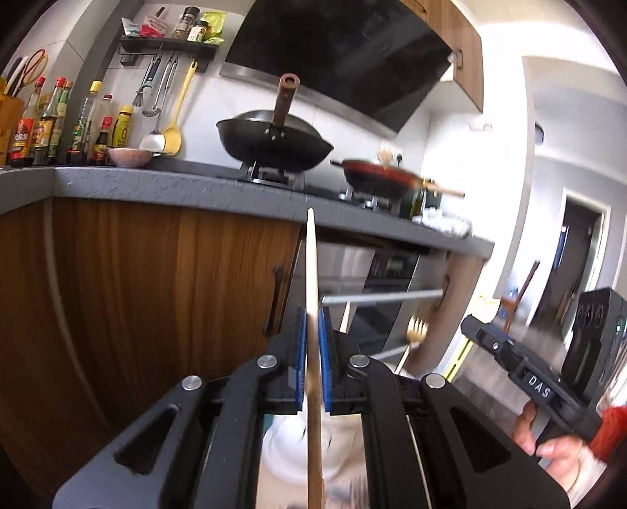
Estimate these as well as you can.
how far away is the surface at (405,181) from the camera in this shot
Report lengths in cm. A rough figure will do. 76
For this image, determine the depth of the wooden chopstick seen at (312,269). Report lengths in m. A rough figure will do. 0.14
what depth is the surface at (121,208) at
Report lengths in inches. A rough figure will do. 11
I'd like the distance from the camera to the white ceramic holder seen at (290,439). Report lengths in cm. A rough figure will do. 16
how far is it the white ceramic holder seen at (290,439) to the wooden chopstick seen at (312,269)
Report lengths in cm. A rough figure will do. 15
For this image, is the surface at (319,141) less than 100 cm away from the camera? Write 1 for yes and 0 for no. 1
